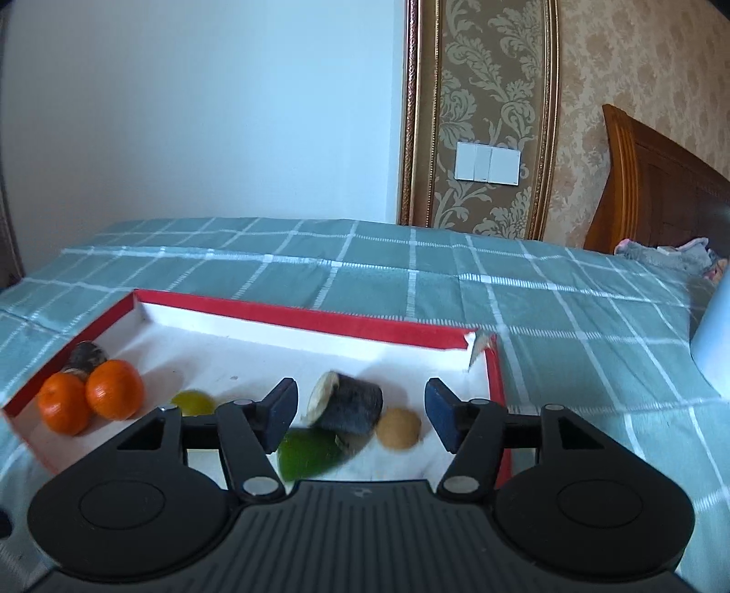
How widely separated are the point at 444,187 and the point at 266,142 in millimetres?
424

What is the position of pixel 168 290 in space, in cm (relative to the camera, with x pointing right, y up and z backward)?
(-21.9, 1.6, -34.3)

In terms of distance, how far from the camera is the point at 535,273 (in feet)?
1.338

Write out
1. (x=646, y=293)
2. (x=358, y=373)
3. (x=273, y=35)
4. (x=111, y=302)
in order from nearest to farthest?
(x=358, y=373) → (x=111, y=302) → (x=646, y=293) → (x=273, y=35)

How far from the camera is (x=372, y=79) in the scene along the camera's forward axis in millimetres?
663

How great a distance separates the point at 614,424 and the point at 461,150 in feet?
2.155

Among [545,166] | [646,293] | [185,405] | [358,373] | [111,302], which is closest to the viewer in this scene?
[185,405]

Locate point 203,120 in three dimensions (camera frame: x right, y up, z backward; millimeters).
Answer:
(-373, 434, -657)

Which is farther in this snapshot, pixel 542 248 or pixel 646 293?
pixel 542 248

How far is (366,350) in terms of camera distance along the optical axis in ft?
0.804

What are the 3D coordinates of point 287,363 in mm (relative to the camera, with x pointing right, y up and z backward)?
(-55, -43, -245)

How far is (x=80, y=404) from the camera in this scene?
0.160 meters

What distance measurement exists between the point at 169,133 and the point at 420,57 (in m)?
0.601

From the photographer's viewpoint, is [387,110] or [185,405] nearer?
[185,405]

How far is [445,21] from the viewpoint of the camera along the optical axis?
528 mm

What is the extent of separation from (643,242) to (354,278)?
962mm

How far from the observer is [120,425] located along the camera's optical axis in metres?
0.178

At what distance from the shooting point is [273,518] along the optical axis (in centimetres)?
4.6

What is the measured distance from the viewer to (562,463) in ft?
0.186

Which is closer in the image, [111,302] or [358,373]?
[358,373]

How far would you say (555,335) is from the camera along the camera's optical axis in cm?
28.9

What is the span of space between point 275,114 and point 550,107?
0.668m

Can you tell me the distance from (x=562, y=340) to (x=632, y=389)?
0.086 metres
